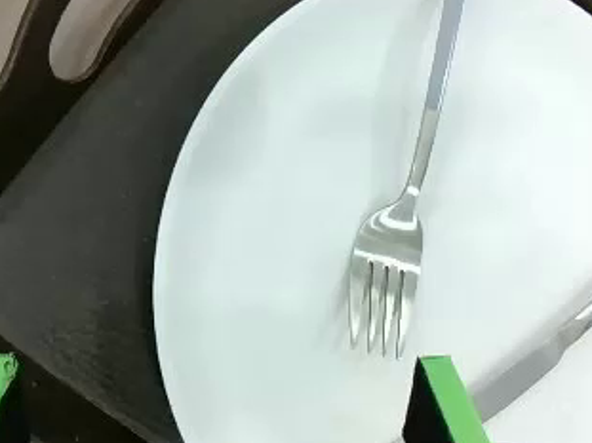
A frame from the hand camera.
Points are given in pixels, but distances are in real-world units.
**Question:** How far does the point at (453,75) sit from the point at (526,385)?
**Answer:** Around 12.8 cm

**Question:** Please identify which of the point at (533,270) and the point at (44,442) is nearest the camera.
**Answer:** The point at (44,442)

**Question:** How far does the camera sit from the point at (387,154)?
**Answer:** Around 25.2 cm

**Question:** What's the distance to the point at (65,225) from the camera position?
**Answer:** Around 23.4 cm

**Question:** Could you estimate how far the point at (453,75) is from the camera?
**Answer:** Around 26.1 cm

